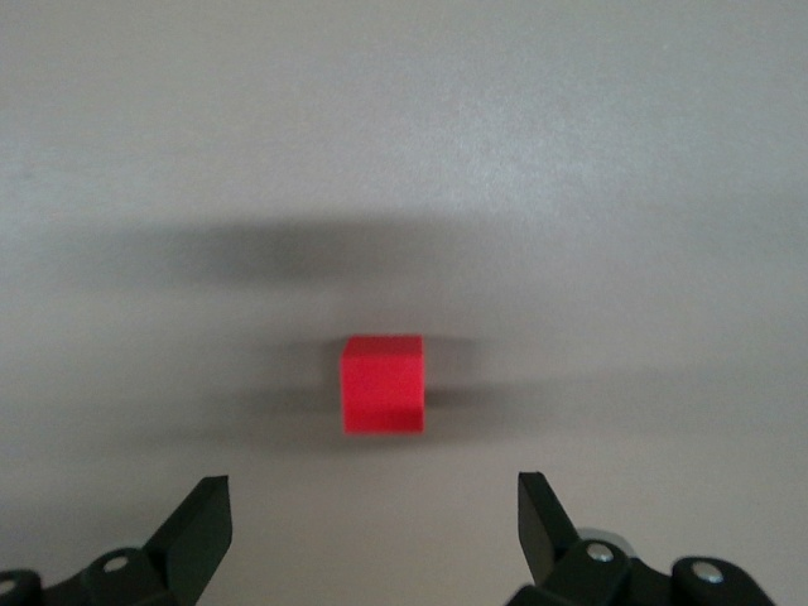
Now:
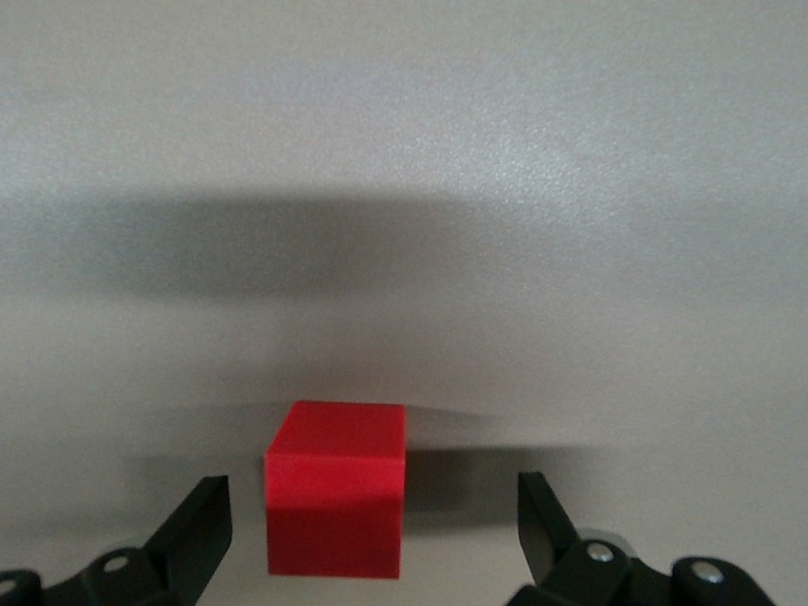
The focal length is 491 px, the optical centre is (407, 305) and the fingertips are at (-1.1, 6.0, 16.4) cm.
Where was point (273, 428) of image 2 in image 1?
[336, 358]
